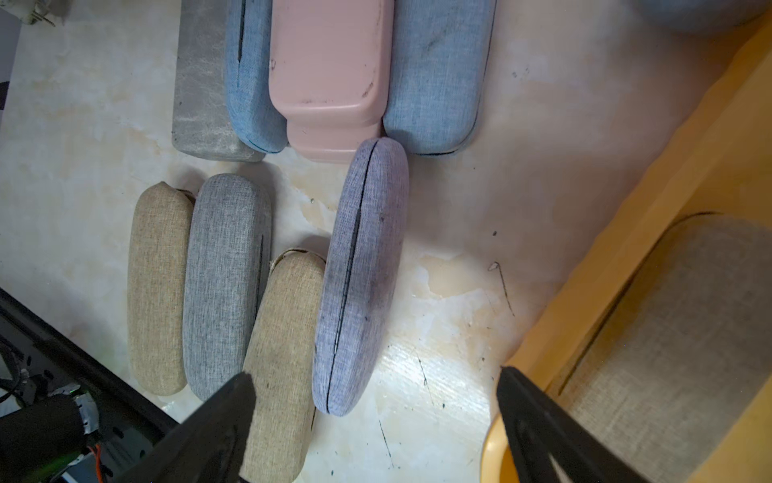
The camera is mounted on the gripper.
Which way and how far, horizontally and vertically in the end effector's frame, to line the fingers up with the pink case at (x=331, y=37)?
Left 2.8 centimeters and up 11.3 centimeters.

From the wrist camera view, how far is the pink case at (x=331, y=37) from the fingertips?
16.8 centimeters.

